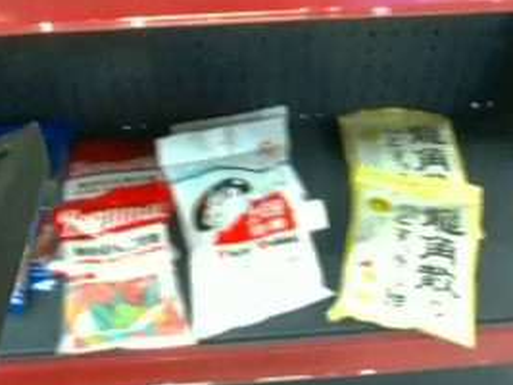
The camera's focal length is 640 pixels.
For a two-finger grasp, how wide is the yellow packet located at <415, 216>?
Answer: Approximately 12.7cm.
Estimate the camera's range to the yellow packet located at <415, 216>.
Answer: It's roughly 66.8cm from the lens.
